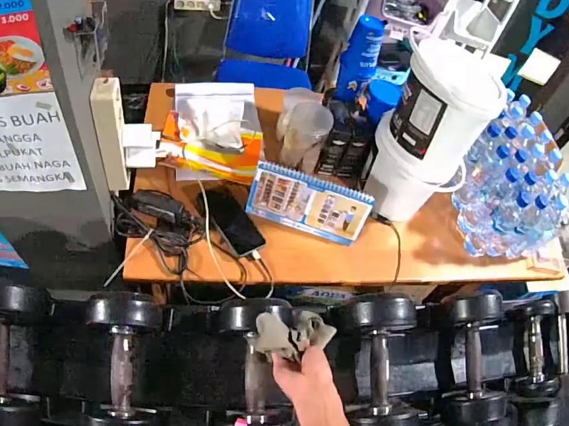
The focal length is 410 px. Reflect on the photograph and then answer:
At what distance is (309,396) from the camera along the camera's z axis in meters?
0.457

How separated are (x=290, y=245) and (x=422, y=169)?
31.2 cm

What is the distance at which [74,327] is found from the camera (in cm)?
60.0

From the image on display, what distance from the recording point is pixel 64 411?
0.561 metres

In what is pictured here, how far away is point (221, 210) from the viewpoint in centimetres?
92.7

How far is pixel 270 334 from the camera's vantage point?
0.530m

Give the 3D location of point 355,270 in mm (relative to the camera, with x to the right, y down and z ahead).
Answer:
(152, 120, 844)

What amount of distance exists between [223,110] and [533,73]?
227.6 centimetres

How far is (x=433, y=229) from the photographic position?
991mm

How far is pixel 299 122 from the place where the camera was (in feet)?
2.850

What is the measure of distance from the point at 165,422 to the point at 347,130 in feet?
2.236

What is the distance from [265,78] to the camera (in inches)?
70.75

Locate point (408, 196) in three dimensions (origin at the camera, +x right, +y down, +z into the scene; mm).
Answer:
(272, -39, 859)

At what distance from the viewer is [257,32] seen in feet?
5.462

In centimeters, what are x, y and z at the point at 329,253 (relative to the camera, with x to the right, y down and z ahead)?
(9.5, 8.4, 85.0)
